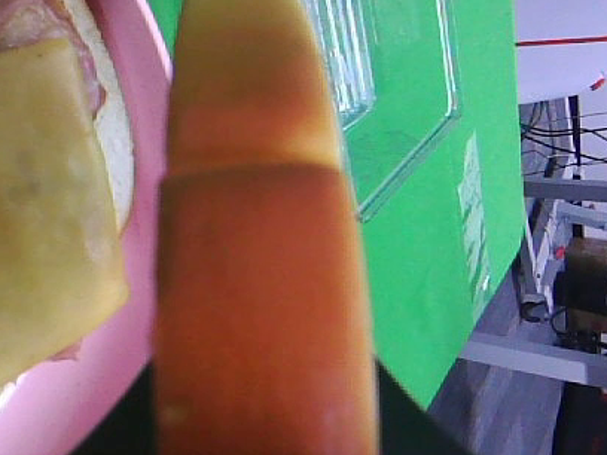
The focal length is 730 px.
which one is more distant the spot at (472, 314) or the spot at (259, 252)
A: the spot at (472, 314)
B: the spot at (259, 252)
A
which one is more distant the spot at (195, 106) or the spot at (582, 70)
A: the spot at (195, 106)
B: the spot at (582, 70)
B
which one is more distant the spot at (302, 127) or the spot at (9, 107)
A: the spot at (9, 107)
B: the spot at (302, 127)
A
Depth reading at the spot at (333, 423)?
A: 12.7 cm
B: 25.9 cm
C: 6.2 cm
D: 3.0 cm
C
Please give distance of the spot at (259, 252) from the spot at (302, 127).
1.6 cm
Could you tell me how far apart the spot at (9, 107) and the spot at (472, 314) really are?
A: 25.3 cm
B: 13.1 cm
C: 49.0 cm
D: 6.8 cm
C
